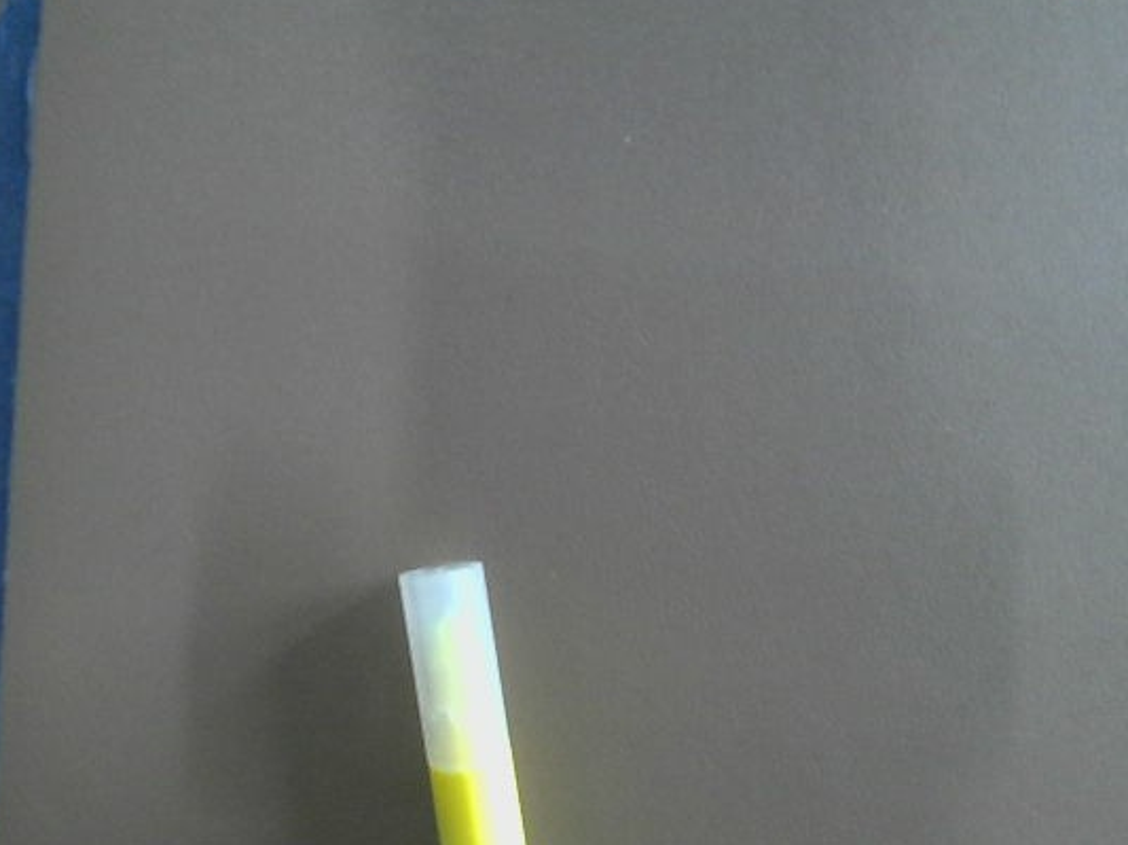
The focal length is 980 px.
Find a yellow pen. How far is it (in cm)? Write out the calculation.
Location: (445, 602)
Opposite edges: (432, 786), (514, 773)
Size in pixels = √((514 − 432)² + (786 − 773)²) = 83 px
True size ≈ 1.5 cm
Depth = focal length × true size ÷ size in pixels = 980 × 1.5 ÷ 83 = 17.7 cm
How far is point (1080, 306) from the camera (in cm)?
19.3
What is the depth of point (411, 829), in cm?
18.8
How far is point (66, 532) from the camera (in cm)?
18.4
